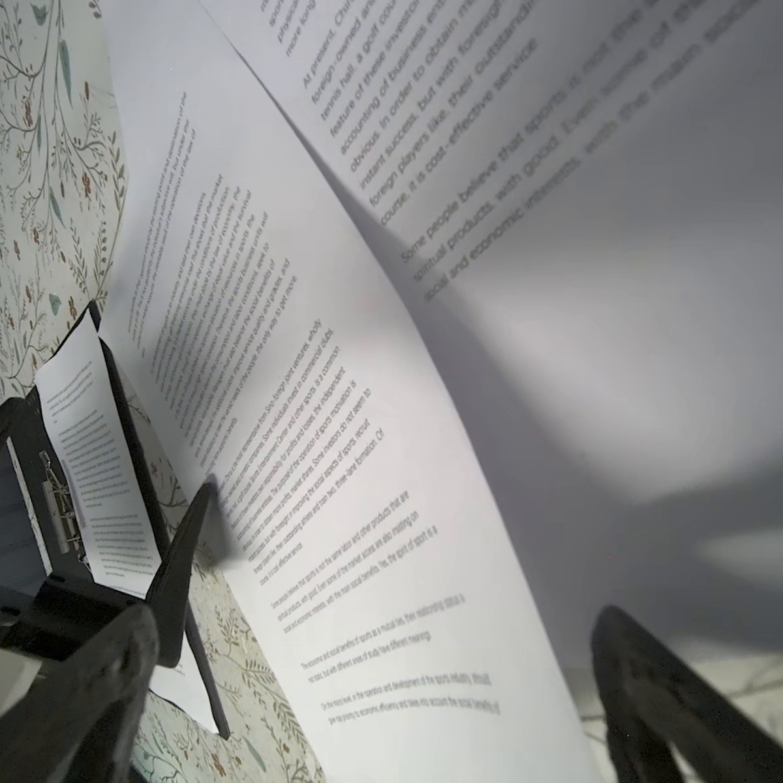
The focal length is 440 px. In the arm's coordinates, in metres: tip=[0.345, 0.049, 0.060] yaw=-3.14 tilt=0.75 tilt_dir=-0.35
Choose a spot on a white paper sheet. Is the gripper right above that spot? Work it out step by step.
White paper sheet: pixel (261, 335)
Where the gripper would land: (482, 529)
Offset right in the image: about -0.104 m
Offset up in the image: about 0.046 m
Image right, in the arm's axes = (cos(yaw), sin(yaw)) = (cos(-3.14), sin(-3.14)) = (-1.000, -0.002)
Image up, in the arm's axes = (-sin(yaw), cos(yaw)) = (0.002, -1.000)
Move = offset right * image right + offset up * image up = -0.104 * (-1.000, -0.002) + 0.046 * (0.002, -1.000) = (0.104, -0.046) m
Goal = tip + move = (0.345, 0.049) + (0.104, -0.046) = (0.449, 0.003) m
Distance to move = sqrt(0.104^2 + (-0.046)^2) = 0.114 m
Lined up (within 0.02 m)? 0.114 >= 0.02, so no
